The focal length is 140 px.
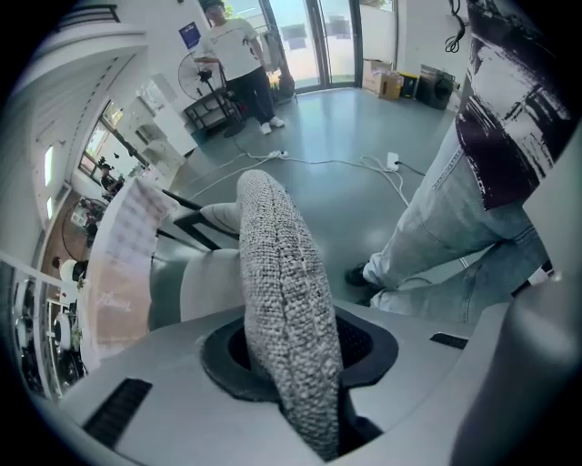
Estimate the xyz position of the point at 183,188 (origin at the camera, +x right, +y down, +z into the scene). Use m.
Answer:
(-1.617, -0.621, 1.608)

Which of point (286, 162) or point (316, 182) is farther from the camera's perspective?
point (286, 162)

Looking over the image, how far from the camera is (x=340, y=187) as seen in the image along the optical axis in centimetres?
101.4

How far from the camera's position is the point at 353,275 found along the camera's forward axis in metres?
0.713

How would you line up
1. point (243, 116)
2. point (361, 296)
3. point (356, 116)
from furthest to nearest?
point (243, 116) > point (356, 116) > point (361, 296)

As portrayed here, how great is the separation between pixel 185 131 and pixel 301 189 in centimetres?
273.3

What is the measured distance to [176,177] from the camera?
6.148ft

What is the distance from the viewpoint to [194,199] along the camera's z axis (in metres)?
1.398

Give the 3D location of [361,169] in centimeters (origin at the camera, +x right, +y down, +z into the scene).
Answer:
(55.3, -52.6, 103.9)

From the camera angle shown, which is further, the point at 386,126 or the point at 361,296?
the point at 386,126

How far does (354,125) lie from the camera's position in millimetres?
1344

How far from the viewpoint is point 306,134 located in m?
1.423

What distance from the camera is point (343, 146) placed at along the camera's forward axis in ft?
3.939

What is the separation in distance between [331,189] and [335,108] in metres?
1.680

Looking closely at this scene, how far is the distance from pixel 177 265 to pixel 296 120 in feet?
7.609

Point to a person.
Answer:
(238, 55)

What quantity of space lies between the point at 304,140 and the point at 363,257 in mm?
1354

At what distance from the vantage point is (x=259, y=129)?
174.8 centimetres
